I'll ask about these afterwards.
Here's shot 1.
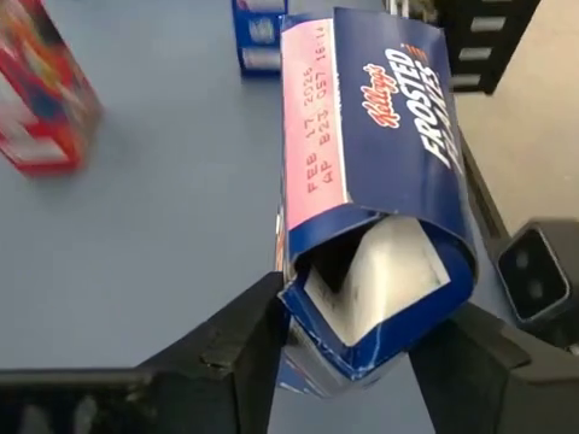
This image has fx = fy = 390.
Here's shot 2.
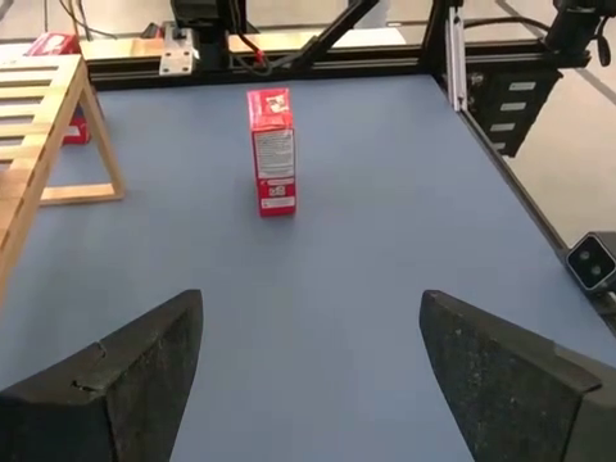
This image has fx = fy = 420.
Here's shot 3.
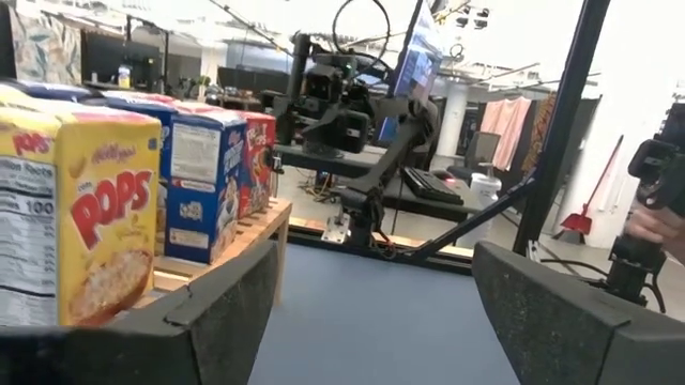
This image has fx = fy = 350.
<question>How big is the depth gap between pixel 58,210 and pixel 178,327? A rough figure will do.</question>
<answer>approx. 10 cm</answer>
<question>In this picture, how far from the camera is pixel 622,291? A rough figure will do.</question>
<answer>approx. 75 cm</answer>
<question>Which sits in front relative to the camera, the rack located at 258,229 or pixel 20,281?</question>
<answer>pixel 20,281</answer>
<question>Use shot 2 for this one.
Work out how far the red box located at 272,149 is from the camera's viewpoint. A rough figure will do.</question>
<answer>approx. 40 cm</answer>
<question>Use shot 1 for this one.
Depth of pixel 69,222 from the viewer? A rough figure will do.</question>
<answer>approx. 25 cm</answer>
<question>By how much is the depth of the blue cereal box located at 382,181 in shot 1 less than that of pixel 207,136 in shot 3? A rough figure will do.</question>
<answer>20 cm</answer>
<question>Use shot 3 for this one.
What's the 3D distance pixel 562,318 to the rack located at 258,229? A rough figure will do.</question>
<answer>approx. 35 cm</answer>
